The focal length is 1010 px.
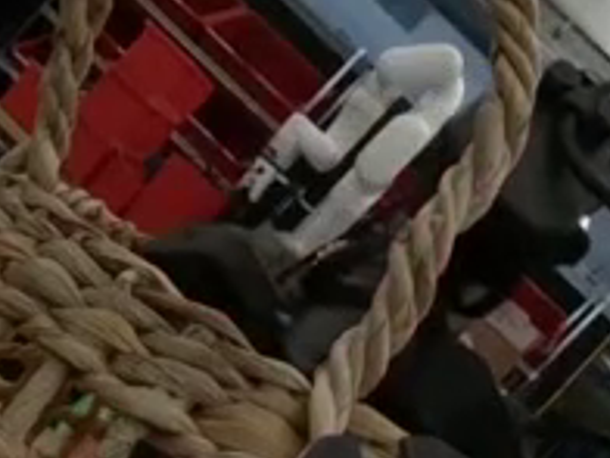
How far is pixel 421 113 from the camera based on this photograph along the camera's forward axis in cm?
228.7

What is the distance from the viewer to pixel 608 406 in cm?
412.9

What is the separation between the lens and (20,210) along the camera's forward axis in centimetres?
23.0

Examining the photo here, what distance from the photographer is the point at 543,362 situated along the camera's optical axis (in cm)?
414.3

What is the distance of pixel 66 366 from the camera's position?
0.189 meters

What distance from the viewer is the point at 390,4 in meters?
4.214

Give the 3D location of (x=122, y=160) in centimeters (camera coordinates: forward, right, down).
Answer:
(231.6, -41.6, -15.2)

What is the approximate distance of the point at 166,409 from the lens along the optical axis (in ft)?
0.593

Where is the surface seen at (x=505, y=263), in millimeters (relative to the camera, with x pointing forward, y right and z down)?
(381, 76, 14)

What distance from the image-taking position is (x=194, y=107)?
91.31 inches

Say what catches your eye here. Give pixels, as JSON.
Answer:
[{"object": "basket handle", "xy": [499, 10]}]
